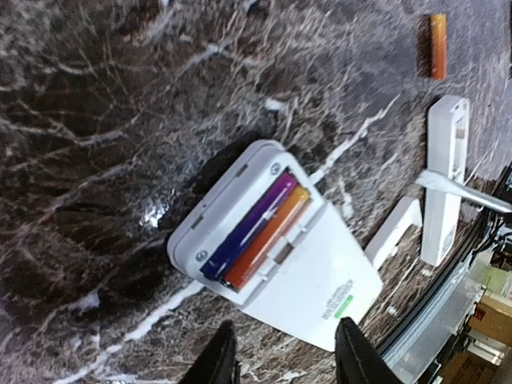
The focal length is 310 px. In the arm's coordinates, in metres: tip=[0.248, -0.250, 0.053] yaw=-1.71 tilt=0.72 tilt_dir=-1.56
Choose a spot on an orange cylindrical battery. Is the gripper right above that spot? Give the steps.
Orange cylindrical battery: pixel (295, 204)
Where the gripper would land: (252, 302)
Gap right in the picture ≈ 0.020 m
Gap up in the picture ≈ 0.034 m
Picture right, in the arm's axes = (cos(yaw), sin(yaw)) = (cos(-1.71), sin(-1.71)) = (-0.139, -0.990)
Picture up, in the arm's axes = (-sin(yaw), cos(yaw)) = (0.990, -0.139)
Move = gap right * picture right + gap up * picture up = 0.020 * (-0.139, -0.990) + 0.034 * (0.990, -0.139) = (0.031, -0.025) m
Target = tip + move = (0.248, -0.250) + (0.031, -0.025) = (0.279, -0.275) m
Length of the move = sqrt(0.031^2 + (-0.025)^2) = 0.040 m
Lined up (within 0.02 m)? 0.040 >= 0.02, so no
